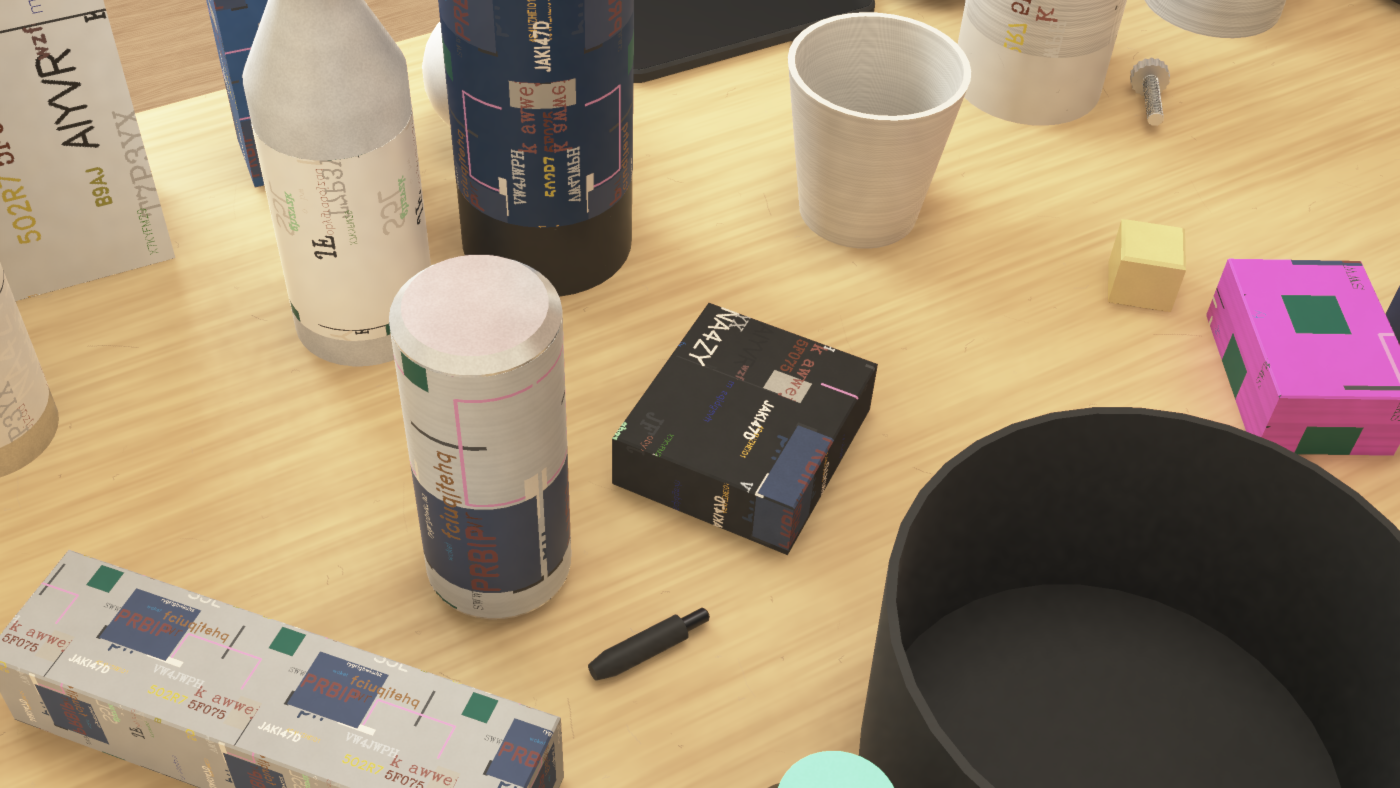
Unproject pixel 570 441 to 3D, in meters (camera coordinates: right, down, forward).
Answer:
(-0.051, 0.019, 0.616)

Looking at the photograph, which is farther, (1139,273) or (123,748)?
(1139,273)

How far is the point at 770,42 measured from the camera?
802 mm

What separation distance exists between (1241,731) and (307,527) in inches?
13.52

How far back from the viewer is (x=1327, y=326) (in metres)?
0.628

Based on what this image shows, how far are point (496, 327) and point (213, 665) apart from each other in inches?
5.67

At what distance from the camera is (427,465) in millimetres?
500

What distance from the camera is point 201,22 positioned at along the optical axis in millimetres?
2026

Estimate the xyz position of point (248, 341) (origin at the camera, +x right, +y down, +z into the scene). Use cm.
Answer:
(-18.8, -2.2, 64.7)

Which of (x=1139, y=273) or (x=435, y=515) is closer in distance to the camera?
(x=435, y=515)

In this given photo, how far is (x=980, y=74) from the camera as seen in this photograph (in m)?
0.765

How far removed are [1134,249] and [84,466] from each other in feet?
1.440

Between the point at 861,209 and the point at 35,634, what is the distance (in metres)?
0.373

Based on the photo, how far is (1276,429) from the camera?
0.614 meters

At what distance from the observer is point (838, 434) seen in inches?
23.19

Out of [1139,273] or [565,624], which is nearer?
[565,624]

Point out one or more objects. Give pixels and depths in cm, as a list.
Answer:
- plug (645,644): 54.1 cm

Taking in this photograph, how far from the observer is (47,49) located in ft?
1.926
